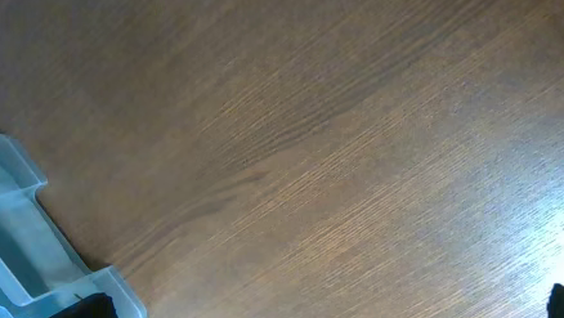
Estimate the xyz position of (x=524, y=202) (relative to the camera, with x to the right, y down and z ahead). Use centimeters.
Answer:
(20.4, 3.7, 33.3)

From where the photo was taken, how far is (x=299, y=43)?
360 millimetres

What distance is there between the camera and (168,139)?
1.304 feet

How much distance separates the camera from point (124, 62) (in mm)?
398

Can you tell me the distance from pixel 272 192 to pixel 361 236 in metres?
0.089

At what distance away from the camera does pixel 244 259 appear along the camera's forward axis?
0.395 meters

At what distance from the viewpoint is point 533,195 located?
13.04 inches

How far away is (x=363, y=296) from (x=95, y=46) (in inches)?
13.30

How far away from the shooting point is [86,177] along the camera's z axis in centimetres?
42.1

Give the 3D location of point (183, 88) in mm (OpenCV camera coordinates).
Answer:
(-88, -64, 388)

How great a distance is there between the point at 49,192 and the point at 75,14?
0.572 feet

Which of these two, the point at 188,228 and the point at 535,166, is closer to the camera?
the point at 535,166

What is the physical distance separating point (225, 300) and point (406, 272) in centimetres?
17.3

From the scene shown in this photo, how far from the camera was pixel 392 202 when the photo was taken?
35.8 centimetres

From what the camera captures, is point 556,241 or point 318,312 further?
point 318,312

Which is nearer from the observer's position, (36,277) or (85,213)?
(36,277)

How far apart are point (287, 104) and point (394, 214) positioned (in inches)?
5.28

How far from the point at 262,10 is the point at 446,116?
0.594 ft

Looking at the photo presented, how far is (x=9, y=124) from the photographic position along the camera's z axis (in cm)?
43.3

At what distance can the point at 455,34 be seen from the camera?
0.331 m

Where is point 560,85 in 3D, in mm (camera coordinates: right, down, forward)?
(224, -59, 317)

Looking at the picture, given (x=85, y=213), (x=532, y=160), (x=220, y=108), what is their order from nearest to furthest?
(x=532, y=160), (x=220, y=108), (x=85, y=213)

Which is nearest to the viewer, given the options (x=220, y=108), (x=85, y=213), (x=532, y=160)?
(x=532, y=160)
